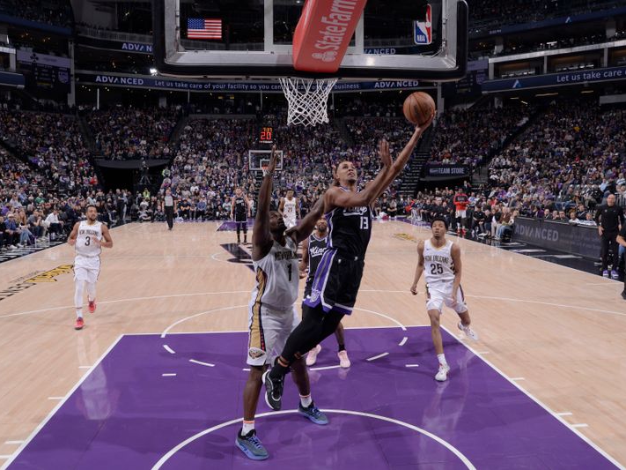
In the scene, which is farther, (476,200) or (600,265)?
(476,200)

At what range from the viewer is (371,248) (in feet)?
56.6

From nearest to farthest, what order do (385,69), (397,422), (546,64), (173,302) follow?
(397,422) < (385,69) < (173,302) < (546,64)

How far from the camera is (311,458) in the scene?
3963mm

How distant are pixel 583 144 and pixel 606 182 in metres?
7.71

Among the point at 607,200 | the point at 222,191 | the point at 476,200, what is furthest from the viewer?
the point at 222,191

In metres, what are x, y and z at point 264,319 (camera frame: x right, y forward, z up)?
(-0.38, 4.25, -0.66)

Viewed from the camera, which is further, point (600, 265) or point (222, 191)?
point (222, 191)

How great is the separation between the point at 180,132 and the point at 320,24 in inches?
1266

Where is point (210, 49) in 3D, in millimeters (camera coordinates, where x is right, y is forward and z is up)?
(-1407, 7483, 2545)

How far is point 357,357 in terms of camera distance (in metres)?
6.35

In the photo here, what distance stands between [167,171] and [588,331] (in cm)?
2742

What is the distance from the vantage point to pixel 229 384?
5.48 m

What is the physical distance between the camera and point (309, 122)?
11.3 meters

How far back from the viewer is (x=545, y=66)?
117 ft

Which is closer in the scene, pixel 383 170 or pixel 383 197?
pixel 383 170

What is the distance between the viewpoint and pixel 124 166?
32.9m

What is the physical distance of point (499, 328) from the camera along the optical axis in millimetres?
7706

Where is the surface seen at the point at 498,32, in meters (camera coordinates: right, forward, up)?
(11.75, 34.69, 12.81)

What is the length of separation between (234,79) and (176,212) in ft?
69.6

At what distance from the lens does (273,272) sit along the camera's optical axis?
4.21 metres

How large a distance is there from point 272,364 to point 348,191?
5.22ft

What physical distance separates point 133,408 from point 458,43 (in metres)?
6.37
